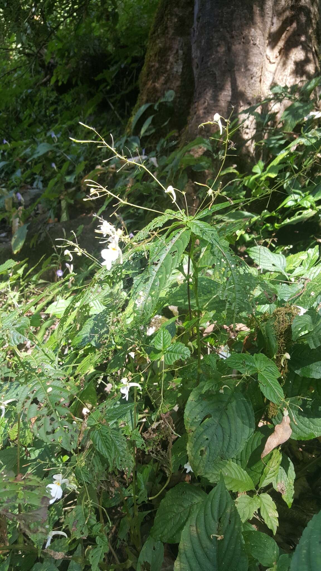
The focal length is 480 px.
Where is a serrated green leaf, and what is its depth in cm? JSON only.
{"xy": [216, 427], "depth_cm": 65.3}
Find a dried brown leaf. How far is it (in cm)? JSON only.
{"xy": [278, 435], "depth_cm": 66.5}
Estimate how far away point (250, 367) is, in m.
0.661
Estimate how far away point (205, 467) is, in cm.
63.8
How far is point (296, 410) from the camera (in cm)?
68.8
